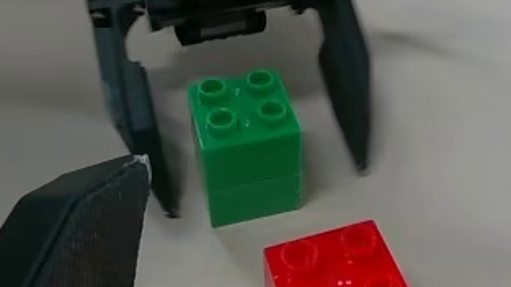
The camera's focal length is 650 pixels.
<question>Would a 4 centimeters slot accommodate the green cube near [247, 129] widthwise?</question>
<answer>yes</answer>
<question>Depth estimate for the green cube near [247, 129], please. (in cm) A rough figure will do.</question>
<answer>19 centimeters</answer>
